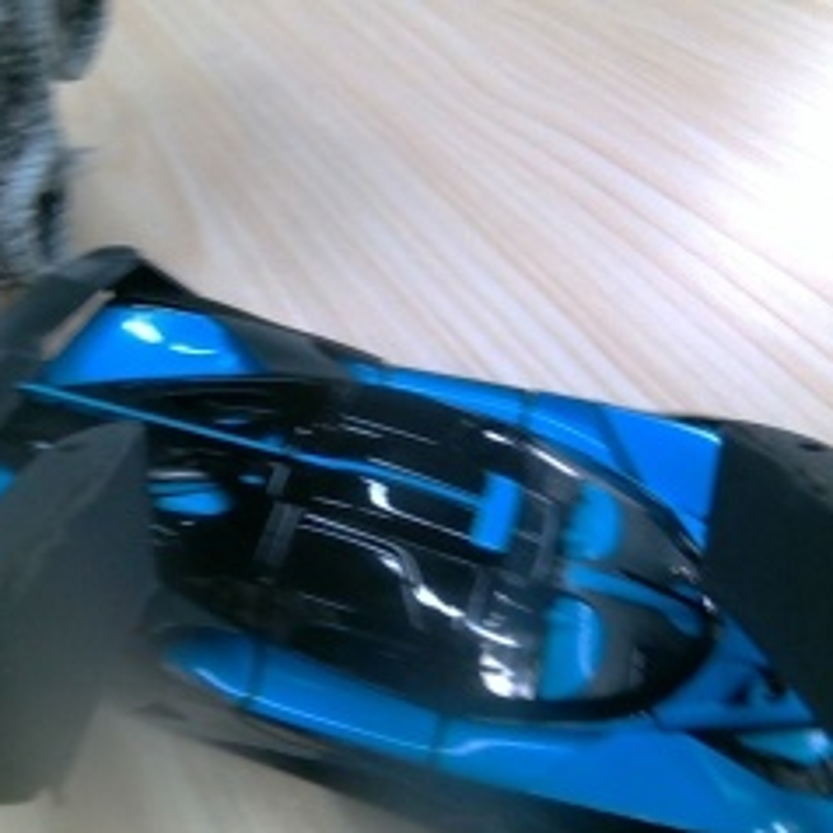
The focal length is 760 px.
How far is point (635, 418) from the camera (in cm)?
10.2
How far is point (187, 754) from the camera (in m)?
0.112
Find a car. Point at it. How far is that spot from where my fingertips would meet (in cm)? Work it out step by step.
Where the fingertips would meet: pixel (422, 477), depth ≈ 11.2 cm
Car: pixel (421, 607), depth ≈ 8.5 cm
Ahead = object depth − fingertip depth = 8.5 − 11.2 = -2.7 cm
Right of the fingertips ≈ -0.2 cm
Down from the fingertips ≈ 1.3 cm
Total distance = √(ahead² + right² + down²) = √((-2.7)² + (-0.2)² + 1.3²) = 3.0 cm
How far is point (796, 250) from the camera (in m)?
0.175
